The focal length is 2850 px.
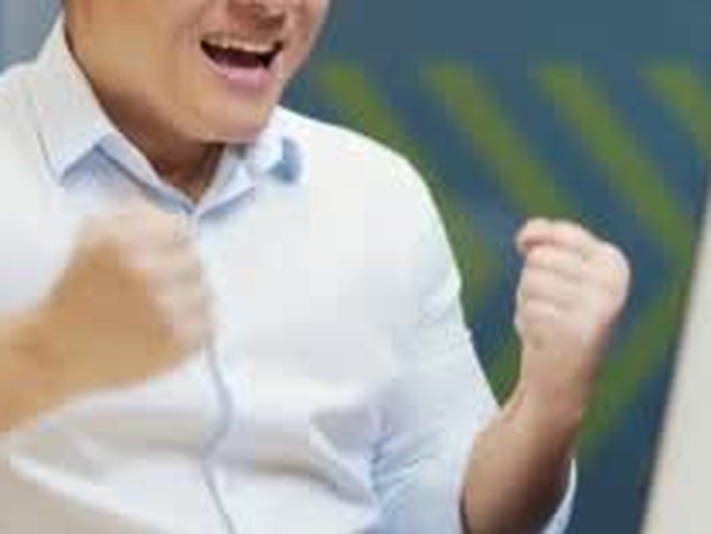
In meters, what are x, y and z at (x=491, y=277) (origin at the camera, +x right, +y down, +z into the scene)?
(0.22, 0.02, 4.53)

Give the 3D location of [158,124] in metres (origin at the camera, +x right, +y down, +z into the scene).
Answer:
(-0.18, -0.13, 2.57)

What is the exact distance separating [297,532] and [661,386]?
210cm

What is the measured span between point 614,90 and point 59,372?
271 cm

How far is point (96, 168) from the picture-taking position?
255 cm

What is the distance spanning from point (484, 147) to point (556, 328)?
2.32 meters

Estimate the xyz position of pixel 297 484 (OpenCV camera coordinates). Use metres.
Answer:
(-0.05, 0.19, 2.51)

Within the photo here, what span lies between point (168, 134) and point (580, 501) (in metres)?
2.06

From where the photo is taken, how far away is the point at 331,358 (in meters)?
2.54

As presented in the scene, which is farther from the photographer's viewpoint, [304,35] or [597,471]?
[597,471]

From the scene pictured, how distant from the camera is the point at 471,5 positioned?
14.9ft

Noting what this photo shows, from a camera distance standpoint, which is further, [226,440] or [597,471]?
[597,471]

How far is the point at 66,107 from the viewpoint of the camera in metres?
2.52

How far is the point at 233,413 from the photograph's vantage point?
2.46 m

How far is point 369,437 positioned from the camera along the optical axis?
102 inches

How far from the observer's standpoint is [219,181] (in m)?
2.57

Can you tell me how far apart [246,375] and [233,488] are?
10 centimetres

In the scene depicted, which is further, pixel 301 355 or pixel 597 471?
pixel 597 471

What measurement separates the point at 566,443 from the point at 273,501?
277mm

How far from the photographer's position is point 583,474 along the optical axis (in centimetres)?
454

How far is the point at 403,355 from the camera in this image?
2641 millimetres
